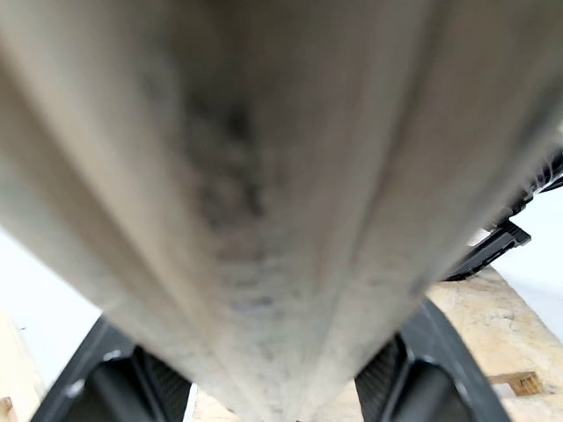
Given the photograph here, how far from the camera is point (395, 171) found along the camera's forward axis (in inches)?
1.45

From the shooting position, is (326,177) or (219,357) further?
(219,357)

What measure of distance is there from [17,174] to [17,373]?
0.645ft

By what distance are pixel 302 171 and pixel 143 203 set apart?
0.91 inches

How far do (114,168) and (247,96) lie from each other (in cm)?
2.1

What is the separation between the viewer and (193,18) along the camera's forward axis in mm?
28

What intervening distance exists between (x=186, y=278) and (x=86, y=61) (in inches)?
1.28

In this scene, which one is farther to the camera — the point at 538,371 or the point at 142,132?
the point at 538,371

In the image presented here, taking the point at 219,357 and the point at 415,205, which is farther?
the point at 219,357

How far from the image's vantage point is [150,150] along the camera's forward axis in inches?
1.35

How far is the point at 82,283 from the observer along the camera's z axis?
4.7 centimetres

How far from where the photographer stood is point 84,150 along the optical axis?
0.115ft

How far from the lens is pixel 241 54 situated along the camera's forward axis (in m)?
0.03

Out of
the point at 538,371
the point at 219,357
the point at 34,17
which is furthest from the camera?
the point at 538,371

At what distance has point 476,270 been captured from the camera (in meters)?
0.21

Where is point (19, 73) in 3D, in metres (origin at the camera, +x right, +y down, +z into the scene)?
(-0.031, -0.018, 0.030)

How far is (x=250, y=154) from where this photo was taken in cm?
3.4

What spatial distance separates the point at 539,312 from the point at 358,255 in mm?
279

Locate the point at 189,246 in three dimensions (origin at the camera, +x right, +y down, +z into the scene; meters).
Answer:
(-0.015, 0.003, 0.042)

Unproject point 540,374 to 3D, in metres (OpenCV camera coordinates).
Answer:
(0.174, 0.100, 0.176)

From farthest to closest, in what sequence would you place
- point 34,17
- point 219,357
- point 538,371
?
point 538,371 > point 219,357 > point 34,17

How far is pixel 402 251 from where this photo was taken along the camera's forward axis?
0.04 metres
